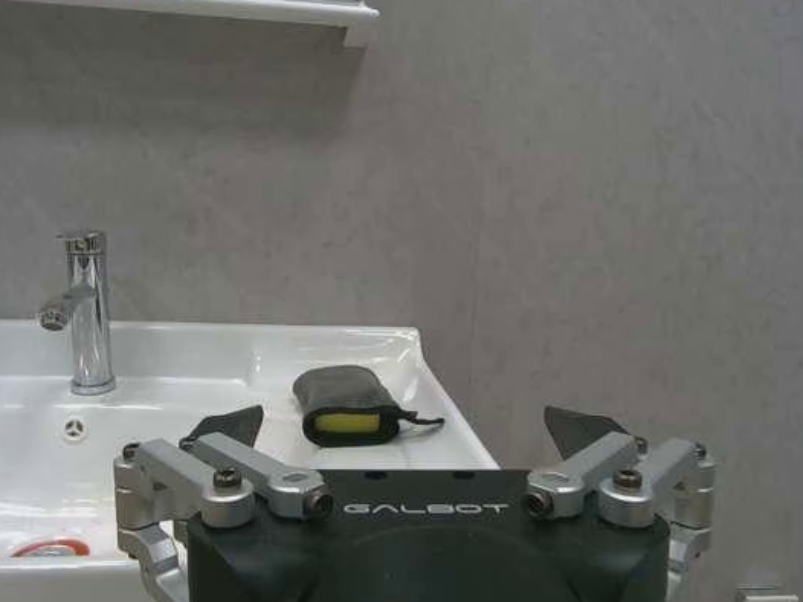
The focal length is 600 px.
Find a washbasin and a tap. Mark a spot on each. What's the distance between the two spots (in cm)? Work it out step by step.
Washbasin: at (5, 456), depth ≈ 65.1 cm
Tap: at (86, 260), depth ≈ 67.6 cm
Offset across the image ≈ 23.0 cm
Depth offset = 67.6 − 65.1 = 2.5 cm
Straight-line distance = √(offset across the image² + depth offset²) = √(23.0² + 2.5²) = 23.1 cm
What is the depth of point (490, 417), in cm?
86.1
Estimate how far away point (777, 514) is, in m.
0.931
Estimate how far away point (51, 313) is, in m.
0.591
